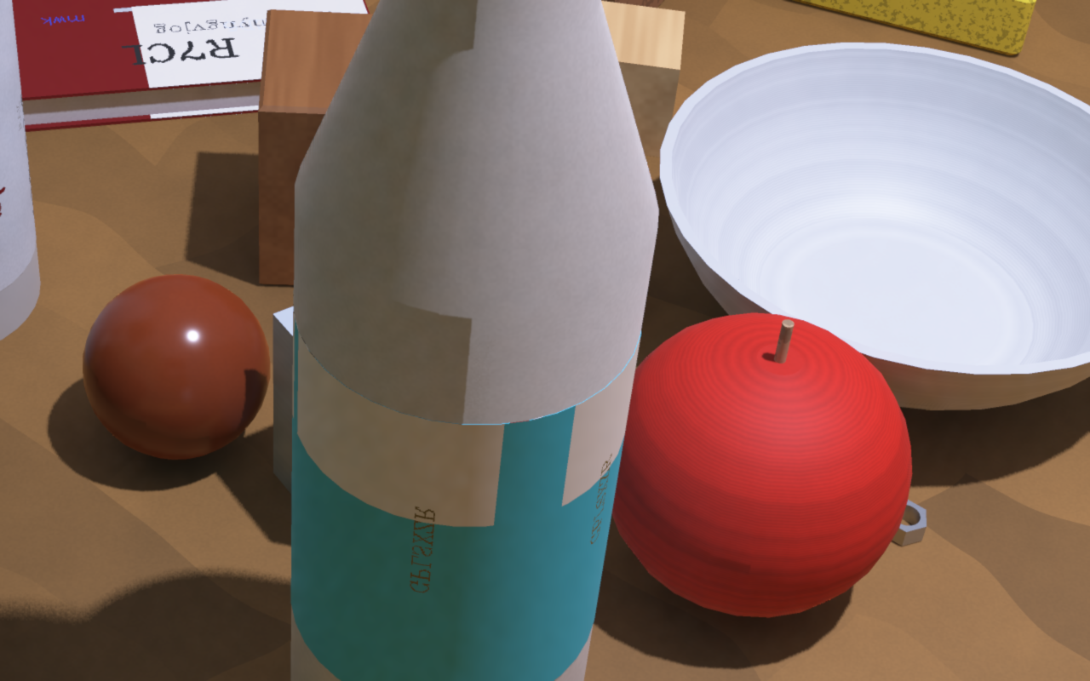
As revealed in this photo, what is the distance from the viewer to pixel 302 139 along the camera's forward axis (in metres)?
0.485

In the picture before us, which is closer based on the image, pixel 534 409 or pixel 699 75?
pixel 534 409

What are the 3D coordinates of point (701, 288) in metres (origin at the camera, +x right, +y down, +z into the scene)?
(0.042, -0.014, 0.531)

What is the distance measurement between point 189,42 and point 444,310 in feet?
0.975

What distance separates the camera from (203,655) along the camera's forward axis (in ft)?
1.390

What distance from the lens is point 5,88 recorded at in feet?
1.488

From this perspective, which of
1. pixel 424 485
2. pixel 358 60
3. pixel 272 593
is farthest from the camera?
pixel 272 593

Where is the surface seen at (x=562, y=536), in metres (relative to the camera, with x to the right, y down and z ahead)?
(0.003, 0.034, 0.346)

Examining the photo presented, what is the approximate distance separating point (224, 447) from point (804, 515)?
145 millimetres

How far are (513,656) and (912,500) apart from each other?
15.1cm

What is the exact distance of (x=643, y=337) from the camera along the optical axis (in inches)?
20.23

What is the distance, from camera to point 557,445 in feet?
1.077

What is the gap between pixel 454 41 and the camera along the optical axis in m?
0.288

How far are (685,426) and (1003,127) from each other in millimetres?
186

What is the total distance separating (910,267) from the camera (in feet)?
1.770

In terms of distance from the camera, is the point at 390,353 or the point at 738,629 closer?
the point at 390,353

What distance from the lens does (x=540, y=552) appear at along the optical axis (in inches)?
13.59
